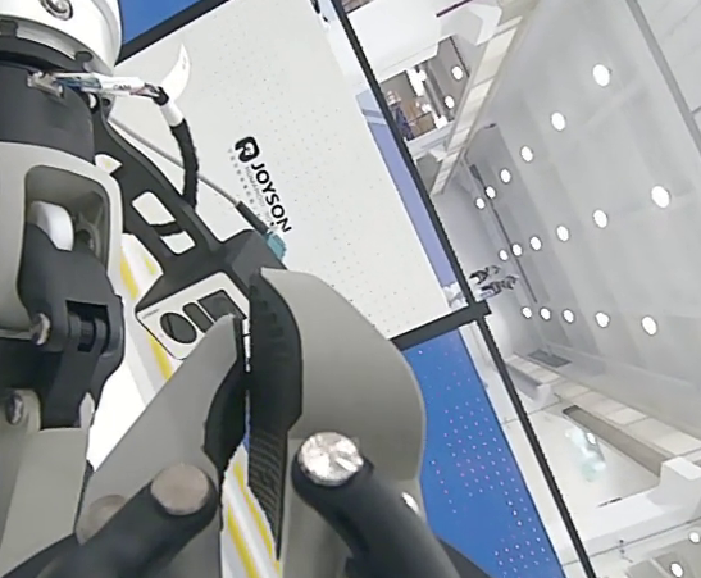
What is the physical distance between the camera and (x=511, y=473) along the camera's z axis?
154.0cm

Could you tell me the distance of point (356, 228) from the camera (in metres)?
1.416

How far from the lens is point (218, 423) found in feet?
0.320

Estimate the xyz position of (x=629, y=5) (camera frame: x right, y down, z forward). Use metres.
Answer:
(1.479, -1.515, 3.427)

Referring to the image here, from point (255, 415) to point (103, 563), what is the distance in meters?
0.040

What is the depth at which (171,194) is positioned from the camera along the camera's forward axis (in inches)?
9.40

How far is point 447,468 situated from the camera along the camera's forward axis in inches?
59.97

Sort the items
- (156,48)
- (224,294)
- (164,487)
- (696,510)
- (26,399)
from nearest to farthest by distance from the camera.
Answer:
(164,487) < (26,399) < (224,294) < (156,48) < (696,510)

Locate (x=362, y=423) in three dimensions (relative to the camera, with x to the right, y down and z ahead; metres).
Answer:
(0.001, 0.019, 0.094)

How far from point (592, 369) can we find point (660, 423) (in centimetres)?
78.9

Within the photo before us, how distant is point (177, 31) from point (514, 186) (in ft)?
13.915

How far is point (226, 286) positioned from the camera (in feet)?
0.794

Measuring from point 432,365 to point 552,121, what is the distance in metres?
3.657

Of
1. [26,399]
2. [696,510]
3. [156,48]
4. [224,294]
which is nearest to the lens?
[26,399]

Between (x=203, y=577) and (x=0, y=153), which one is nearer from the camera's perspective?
(x=203, y=577)

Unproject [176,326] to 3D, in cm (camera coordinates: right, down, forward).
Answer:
(-7.3, 1.5, 25.9)

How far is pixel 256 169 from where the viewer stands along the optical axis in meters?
1.378

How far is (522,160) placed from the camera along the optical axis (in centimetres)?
508.7

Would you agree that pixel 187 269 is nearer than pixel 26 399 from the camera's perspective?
No

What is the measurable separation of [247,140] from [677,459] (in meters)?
3.866

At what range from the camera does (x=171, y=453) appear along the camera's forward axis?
89 mm

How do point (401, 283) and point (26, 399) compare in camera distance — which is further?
point (401, 283)

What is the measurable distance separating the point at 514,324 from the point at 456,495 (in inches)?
157.20
